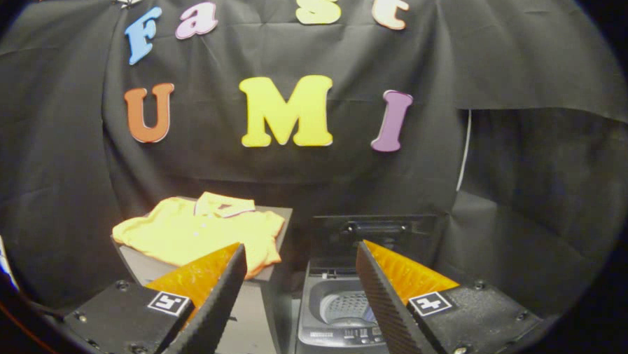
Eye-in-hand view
the grey box at (257, 317)-the black cloth wall at (299, 169) closer to camera - The grey box
range to the yellow polo shirt at (199, 232) - 415 mm
viewer distance to pixel (272, 3) - 674 mm
pixel (234, 16) camera distance - 684 mm
pixel (388, 169) camera distance - 930 mm
depth order pixel (305, 28) vs pixel (448, 206) - farther - Pixel (448, 206)
